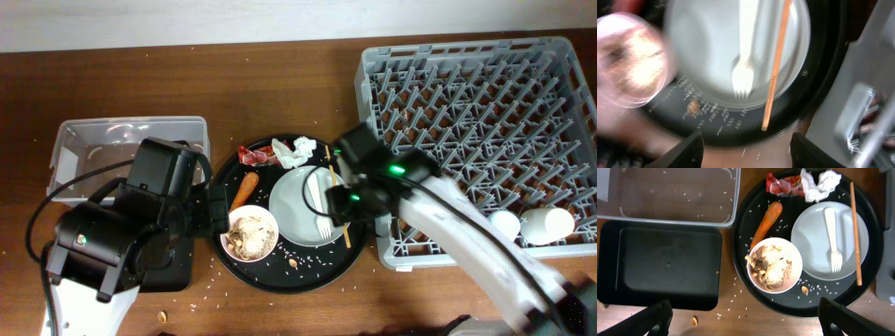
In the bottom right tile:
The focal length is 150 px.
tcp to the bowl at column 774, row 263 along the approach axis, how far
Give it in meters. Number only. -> 0.235
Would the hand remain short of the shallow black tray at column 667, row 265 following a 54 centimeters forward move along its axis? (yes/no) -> no
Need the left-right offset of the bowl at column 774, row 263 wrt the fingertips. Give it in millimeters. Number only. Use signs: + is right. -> 65
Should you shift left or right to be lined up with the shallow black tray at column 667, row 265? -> left
